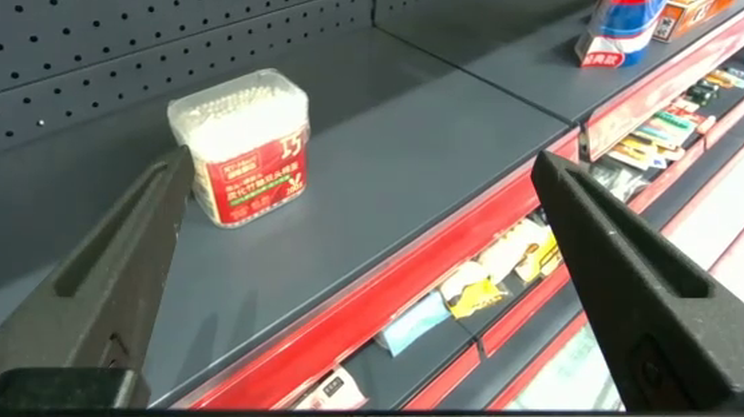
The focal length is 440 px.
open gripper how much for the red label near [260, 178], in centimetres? Approx. 7.1 cm.
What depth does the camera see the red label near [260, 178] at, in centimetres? Approx. 32.3 cm.
